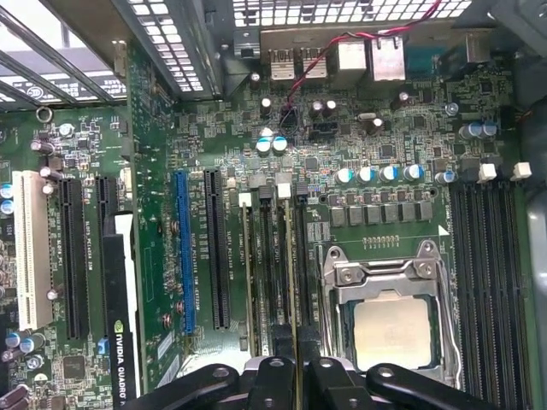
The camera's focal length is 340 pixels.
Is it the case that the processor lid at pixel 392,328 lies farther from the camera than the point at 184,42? Yes.
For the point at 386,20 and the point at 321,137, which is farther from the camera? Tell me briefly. The point at 321,137, by depth.
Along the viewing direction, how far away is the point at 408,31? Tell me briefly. The camera is 17.4 centimetres from the point at 408,31.
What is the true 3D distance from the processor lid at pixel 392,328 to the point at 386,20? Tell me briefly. About 16.3 centimetres.
